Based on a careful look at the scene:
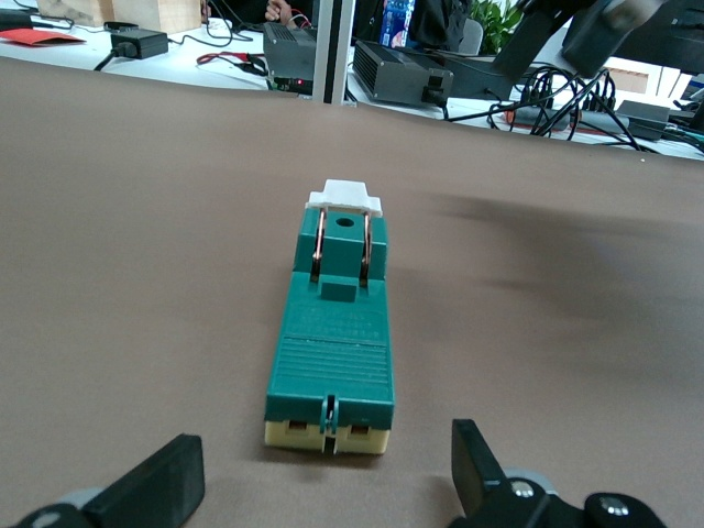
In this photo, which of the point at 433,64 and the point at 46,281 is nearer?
the point at 46,281

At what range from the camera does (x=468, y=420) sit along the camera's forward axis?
144 mm

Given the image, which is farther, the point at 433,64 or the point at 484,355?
the point at 433,64

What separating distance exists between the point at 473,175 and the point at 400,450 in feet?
1.05

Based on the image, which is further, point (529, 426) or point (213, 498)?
point (529, 426)

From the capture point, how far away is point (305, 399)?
13.5cm

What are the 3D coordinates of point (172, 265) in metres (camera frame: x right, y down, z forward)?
(-0.099, -0.002, 0.230)

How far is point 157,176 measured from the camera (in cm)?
31.6

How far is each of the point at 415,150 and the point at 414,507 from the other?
37.6 cm

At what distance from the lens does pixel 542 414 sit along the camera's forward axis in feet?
0.59

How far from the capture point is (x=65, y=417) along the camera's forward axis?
14.9 centimetres

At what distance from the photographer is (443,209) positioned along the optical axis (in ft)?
1.11

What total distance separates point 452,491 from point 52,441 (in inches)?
5.35

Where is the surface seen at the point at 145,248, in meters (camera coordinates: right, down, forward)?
(-0.119, -0.012, 0.240)

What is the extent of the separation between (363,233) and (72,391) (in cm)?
13.0

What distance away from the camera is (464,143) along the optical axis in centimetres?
50.2

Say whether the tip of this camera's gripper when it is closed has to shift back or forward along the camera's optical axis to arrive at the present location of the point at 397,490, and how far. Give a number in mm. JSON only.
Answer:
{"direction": "back", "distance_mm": 21}

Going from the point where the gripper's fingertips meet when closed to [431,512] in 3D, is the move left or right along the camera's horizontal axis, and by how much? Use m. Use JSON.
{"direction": "right", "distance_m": 0.035}

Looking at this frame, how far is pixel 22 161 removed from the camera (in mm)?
306

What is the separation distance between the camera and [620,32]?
0.889 ft

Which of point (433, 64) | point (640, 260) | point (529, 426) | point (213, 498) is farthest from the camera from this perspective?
point (433, 64)

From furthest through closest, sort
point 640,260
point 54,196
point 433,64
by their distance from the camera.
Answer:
point 433,64, point 640,260, point 54,196

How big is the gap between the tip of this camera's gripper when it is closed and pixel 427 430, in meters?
0.04

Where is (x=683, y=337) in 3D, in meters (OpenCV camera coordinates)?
(0.187, 0.039, 0.241)

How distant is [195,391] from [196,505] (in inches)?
1.79

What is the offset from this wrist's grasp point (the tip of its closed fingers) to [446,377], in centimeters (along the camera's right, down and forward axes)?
(5.1, -1.4, 2.5)

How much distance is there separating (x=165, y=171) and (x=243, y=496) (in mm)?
265
